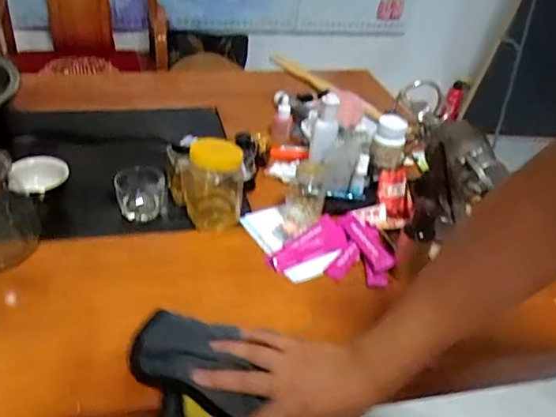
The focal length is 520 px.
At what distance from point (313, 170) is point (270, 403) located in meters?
0.313

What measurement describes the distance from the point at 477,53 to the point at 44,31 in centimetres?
179.6

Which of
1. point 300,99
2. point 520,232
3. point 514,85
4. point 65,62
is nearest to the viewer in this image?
point 520,232

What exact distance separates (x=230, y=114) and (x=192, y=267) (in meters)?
0.420

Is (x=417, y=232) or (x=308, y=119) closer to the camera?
(x=417, y=232)

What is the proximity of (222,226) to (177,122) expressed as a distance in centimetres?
33.2

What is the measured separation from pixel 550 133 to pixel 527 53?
39.1 centimetres

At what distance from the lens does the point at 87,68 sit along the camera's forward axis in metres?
1.619

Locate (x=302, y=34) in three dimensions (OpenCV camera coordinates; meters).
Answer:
(0.097, -0.688, 2.049)

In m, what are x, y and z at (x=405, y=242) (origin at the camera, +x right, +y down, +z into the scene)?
(0.155, 0.041, 0.642)

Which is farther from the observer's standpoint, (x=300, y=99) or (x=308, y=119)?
(x=300, y=99)

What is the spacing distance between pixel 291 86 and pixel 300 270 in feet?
1.958

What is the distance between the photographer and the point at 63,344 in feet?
1.748

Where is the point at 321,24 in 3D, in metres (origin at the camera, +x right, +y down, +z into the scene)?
(0.171, -0.729, 2.054)

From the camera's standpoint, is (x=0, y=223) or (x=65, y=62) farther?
(x=65, y=62)

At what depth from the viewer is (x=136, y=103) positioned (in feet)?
3.150

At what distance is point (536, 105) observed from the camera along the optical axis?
7.047 feet

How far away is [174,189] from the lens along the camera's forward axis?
74.3 cm

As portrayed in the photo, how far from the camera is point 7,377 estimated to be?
49.6cm

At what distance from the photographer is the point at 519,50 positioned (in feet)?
6.608

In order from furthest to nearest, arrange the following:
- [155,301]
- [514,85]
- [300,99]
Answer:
1. [514,85]
2. [300,99]
3. [155,301]

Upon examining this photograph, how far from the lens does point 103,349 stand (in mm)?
542

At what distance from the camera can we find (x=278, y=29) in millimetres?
2009
